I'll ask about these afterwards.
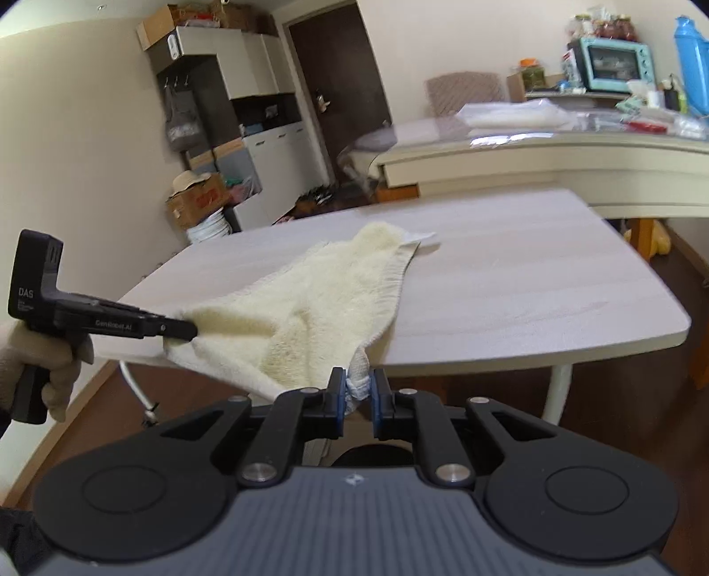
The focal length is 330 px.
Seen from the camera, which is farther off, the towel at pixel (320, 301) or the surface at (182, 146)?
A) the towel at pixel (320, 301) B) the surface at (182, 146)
B)
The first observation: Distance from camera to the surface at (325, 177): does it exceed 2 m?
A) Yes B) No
A)
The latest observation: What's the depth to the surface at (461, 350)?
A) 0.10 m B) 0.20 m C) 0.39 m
B)
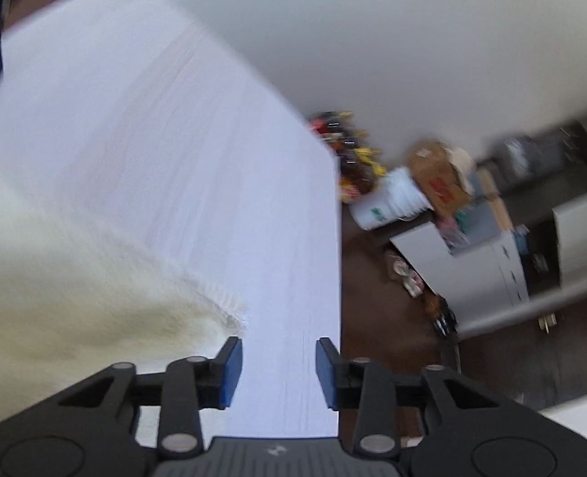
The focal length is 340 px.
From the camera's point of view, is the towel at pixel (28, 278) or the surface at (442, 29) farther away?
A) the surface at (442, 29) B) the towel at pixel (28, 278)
A)
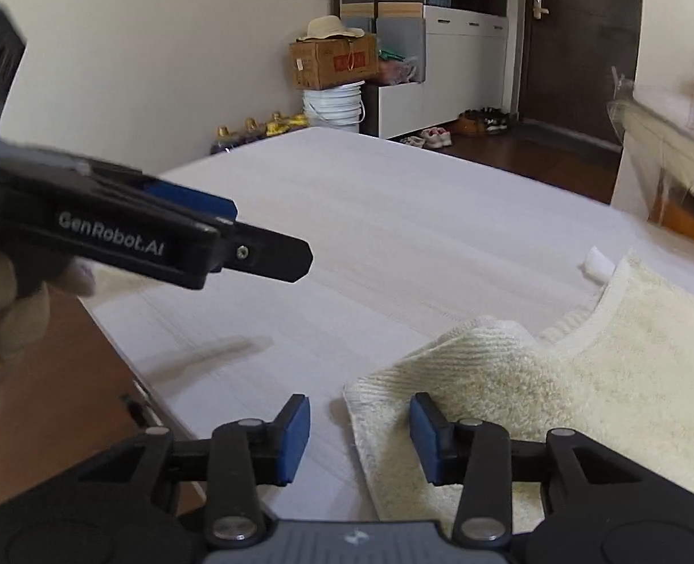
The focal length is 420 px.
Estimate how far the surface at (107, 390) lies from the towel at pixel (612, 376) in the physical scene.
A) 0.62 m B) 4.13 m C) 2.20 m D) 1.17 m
D)
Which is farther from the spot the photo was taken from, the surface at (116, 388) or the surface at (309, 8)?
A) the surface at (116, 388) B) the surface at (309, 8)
B)
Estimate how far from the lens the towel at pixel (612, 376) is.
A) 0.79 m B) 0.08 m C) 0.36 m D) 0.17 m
D)
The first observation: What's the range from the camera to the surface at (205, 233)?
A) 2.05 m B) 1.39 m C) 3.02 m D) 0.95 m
A)
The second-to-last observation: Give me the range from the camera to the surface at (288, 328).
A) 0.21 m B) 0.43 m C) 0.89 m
A)
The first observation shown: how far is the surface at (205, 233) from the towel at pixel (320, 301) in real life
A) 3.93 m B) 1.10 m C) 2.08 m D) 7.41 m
C)
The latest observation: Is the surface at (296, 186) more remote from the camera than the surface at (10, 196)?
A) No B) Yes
B)
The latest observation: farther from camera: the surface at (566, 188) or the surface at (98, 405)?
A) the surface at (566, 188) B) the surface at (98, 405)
A)
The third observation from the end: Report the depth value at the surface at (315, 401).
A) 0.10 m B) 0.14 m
A)
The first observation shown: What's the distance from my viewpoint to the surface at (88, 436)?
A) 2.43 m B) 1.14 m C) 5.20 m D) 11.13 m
B)
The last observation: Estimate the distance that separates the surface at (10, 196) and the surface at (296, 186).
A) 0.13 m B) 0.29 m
B)
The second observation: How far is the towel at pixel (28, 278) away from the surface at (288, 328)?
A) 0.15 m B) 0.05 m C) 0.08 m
A)
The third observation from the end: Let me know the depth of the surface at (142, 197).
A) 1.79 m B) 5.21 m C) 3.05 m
A)
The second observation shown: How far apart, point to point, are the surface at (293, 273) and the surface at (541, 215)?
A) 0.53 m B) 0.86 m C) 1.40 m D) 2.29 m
D)
